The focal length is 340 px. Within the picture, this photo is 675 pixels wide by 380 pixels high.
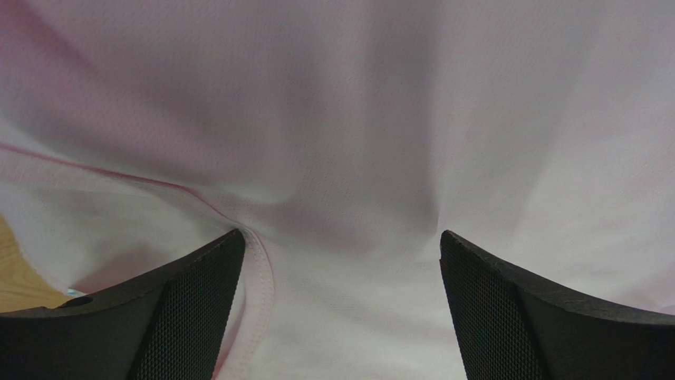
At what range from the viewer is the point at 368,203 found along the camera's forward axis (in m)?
0.15

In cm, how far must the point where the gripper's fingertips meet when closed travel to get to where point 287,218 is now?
2.4

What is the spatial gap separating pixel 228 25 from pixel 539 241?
16.8cm

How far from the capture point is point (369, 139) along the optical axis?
0.13m

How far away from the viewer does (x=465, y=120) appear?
5.18 inches

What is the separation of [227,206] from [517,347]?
11.4 centimetres

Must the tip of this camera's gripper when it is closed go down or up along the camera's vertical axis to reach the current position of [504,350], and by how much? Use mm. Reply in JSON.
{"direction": "down", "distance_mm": 22}

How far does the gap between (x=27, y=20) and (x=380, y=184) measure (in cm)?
12.7

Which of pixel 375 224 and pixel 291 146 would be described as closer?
pixel 291 146

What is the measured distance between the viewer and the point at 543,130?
13.7 centimetres

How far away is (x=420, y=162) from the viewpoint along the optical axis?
0.14 metres

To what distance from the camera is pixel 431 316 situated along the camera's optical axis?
7.73 inches

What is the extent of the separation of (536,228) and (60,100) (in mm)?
202

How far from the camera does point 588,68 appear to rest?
0.12 metres

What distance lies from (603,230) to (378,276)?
116mm

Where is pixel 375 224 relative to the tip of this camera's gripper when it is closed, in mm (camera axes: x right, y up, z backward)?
(16, 5, -6)

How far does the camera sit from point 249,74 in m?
0.12

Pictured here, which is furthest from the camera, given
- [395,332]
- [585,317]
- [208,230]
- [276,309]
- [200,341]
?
[395,332]

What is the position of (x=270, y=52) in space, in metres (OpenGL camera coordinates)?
(-0.024, 0.046, -0.112)

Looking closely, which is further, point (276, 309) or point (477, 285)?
point (276, 309)

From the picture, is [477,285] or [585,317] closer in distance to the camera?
[585,317]

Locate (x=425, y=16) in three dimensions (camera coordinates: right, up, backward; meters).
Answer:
(0.027, 0.057, -0.110)

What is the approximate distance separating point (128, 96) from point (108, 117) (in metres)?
0.01

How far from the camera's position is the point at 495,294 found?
3.68 inches

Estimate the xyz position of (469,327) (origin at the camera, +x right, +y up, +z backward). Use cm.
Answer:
(4.2, -4.4, -11.3)

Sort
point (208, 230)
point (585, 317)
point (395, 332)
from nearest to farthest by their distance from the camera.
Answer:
point (585, 317) < point (208, 230) < point (395, 332)

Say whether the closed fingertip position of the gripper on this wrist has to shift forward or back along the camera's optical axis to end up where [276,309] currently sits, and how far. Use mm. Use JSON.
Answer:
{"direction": "forward", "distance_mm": 32}
